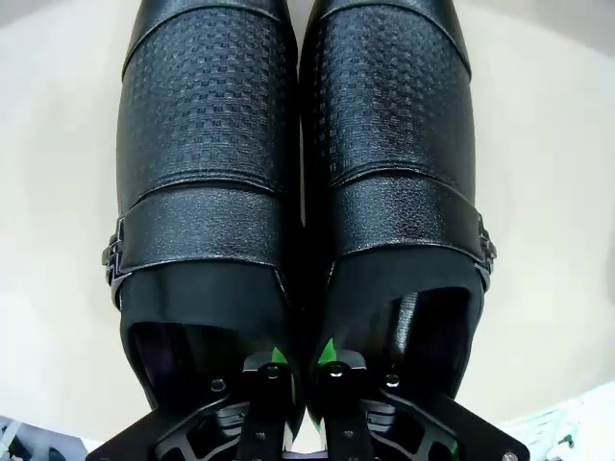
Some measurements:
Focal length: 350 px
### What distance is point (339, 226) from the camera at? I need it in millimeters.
108 millimeters.

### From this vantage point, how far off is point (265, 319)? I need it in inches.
3.8 inches.

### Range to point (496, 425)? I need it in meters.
0.263 meters.

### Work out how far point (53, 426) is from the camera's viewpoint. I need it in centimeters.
22.5 centimeters.

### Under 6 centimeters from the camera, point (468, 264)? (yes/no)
No.

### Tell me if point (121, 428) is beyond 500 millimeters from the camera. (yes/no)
No.

